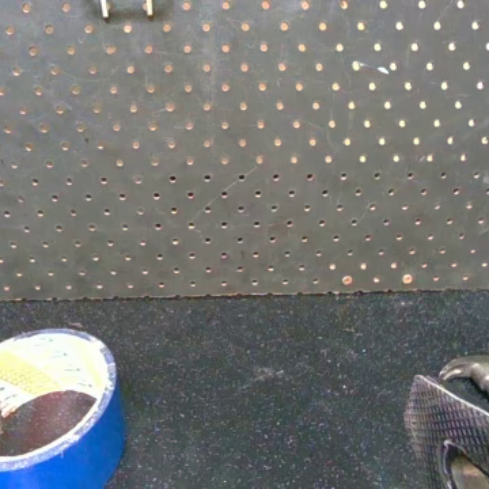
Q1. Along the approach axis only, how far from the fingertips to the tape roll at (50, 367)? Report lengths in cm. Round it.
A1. 13

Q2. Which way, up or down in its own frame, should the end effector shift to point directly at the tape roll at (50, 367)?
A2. down

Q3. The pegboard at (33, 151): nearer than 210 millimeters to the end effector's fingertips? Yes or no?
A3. no

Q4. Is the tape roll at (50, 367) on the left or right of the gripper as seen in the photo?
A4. left

